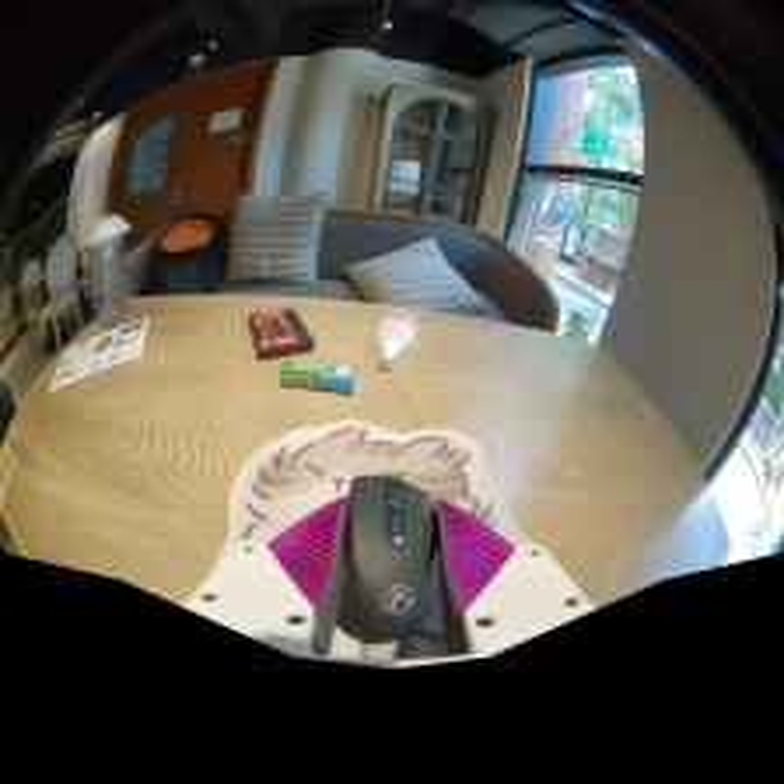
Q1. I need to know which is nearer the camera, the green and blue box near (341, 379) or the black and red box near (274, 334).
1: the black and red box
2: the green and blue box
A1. 2

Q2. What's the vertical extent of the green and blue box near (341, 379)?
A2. 0.023 m

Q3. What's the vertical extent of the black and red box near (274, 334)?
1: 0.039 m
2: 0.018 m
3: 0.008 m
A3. 2

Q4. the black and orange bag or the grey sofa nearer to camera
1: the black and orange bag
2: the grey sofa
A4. 1

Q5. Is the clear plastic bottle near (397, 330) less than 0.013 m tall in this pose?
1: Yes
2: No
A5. 2

